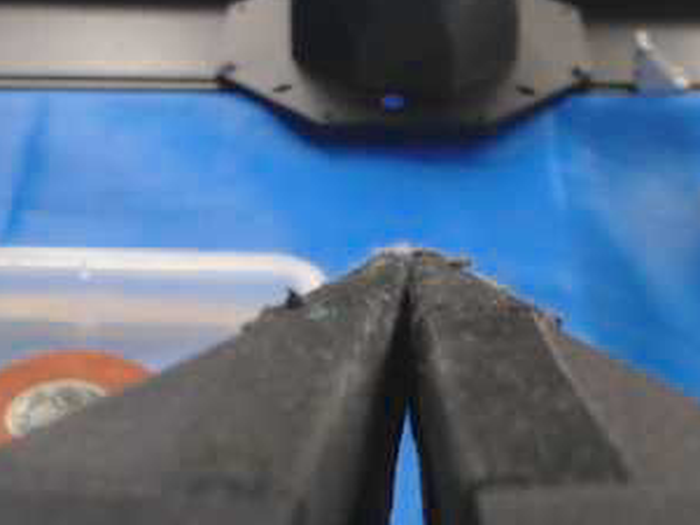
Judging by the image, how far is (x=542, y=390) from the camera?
111mm

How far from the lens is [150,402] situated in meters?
0.111

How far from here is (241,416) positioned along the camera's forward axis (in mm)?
106

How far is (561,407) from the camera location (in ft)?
0.350

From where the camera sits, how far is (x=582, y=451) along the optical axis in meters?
0.100

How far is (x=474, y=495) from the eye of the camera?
0.090 metres

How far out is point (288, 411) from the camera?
11.1 centimetres
